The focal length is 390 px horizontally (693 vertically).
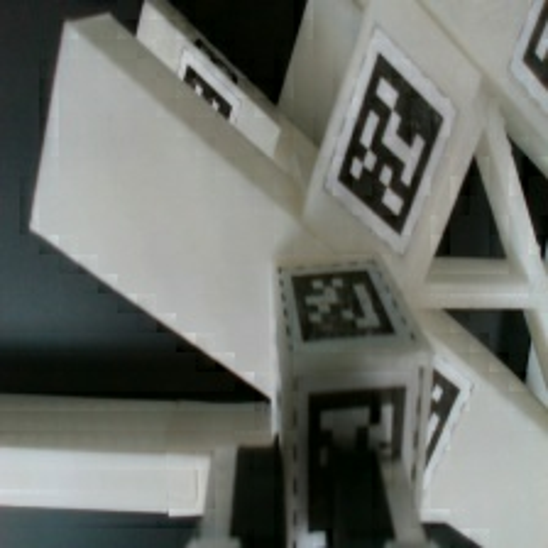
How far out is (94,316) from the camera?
0.216 meters

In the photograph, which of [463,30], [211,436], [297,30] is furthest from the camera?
[211,436]

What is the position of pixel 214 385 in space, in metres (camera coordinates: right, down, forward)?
(-0.037, 0.038, 0.225)

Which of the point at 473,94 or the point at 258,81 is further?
the point at 258,81

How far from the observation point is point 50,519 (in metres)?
0.239

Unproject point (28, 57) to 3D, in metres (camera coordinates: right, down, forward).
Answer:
(-0.122, -0.059, 0.190)

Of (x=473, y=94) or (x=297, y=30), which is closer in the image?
(x=473, y=94)

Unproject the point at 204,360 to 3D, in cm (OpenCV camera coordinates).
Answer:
(-4.2, 3.0, 22.2)

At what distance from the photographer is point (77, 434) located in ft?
0.681

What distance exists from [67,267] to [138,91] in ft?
0.494

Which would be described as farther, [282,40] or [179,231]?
[282,40]

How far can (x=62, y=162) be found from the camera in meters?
0.088

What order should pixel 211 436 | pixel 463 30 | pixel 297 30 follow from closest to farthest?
pixel 463 30 → pixel 297 30 → pixel 211 436

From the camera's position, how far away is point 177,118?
0.304ft

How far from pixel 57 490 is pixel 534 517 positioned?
217 millimetres

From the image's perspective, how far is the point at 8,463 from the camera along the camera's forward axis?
0.202 m

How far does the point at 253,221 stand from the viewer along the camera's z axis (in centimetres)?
10.2

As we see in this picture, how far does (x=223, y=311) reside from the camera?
0.357ft

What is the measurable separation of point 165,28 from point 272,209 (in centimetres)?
8.7

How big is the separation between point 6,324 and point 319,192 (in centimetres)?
20.1

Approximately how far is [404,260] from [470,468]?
4.9 centimetres

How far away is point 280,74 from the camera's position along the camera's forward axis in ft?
0.631

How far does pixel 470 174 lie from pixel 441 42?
118 mm
